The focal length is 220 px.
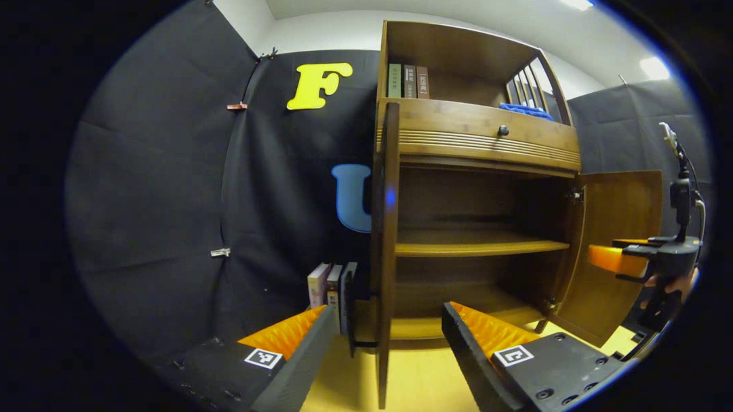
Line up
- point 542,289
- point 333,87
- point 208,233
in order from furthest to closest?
point 333,87, point 208,233, point 542,289

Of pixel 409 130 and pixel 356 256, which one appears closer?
pixel 409 130

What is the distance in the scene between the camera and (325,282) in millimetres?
641

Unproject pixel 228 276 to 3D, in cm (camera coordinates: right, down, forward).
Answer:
(-65.0, 36.5, 81.5)

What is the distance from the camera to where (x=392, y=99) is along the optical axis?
0.443m

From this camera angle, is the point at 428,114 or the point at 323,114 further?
the point at 323,114

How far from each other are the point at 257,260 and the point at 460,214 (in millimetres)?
915

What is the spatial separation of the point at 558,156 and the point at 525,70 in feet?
1.729

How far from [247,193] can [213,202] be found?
0.172 metres

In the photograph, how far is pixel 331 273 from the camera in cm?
64.3

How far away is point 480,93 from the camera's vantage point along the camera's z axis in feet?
2.489

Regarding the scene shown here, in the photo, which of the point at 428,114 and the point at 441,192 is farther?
the point at 441,192

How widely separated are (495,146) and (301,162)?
749mm

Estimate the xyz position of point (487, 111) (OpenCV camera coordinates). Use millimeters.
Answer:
(284, -261, 416)

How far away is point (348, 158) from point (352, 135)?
118 millimetres

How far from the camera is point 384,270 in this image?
177 millimetres

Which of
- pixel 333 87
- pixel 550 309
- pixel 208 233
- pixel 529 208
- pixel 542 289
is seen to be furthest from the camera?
pixel 333 87

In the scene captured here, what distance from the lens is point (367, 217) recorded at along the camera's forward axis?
34.56 inches

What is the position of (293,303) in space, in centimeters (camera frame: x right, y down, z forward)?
(-37.6, 55.0, 94.0)

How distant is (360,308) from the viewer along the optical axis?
75.5 centimetres

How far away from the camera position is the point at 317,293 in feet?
1.996

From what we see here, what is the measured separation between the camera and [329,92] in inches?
34.47

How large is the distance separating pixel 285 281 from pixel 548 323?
44.36 inches
